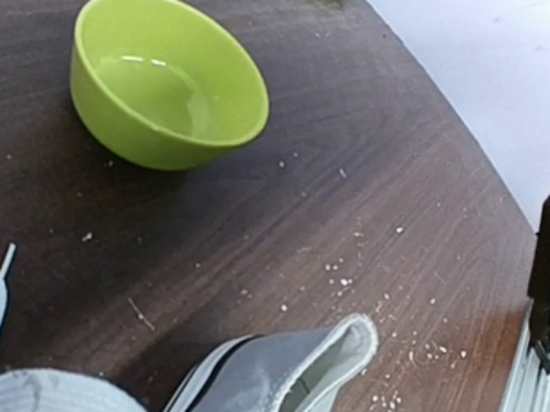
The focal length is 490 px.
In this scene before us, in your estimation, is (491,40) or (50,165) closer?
(50,165)

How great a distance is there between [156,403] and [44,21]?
23.6 centimetres

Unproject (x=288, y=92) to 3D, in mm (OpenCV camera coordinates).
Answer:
(12, -94, 400)

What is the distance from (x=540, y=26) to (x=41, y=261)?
2.346 feet

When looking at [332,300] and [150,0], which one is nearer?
[150,0]

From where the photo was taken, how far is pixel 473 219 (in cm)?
52.7

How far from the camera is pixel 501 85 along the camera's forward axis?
0.686m

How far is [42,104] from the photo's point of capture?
23.8 centimetres

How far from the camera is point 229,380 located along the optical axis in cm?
17.7

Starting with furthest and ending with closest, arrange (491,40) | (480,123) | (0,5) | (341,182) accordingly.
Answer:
(480,123), (491,40), (341,182), (0,5)

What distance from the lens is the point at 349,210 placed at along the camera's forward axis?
367 mm

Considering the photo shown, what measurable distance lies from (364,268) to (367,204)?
65mm

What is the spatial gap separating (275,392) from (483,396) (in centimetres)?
29.0

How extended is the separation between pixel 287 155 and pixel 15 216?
201mm

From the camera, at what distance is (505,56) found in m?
0.669

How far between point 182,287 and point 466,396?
0.838 ft

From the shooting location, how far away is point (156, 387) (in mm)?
200

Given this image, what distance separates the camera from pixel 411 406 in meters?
0.302

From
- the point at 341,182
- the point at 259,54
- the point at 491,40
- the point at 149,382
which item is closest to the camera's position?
the point at 149,382

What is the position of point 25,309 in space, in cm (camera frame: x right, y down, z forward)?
(-10.2, 4.1, 18.0)

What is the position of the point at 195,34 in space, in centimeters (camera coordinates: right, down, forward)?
(-4.6, -10.4, 28.3)

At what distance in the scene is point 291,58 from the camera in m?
0.437

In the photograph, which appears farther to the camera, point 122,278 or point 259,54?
point 259,54
